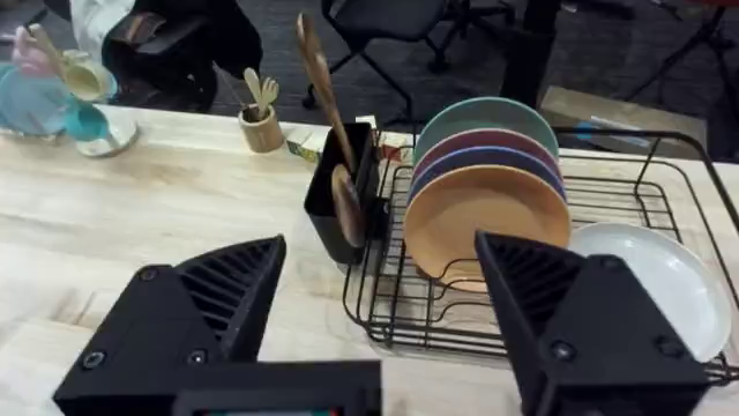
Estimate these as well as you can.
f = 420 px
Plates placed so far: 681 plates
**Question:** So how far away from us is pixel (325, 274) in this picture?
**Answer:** Maybe 54.7 cm.

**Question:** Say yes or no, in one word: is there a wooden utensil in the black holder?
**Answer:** Yes

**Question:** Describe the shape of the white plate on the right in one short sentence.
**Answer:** The white plate is round.

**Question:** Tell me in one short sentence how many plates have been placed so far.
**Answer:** So far, 681 plates have been placed.

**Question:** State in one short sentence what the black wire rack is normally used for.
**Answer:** It is normally used to hold dishes while they dry.

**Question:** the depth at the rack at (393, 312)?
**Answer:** About 50.2 cm.

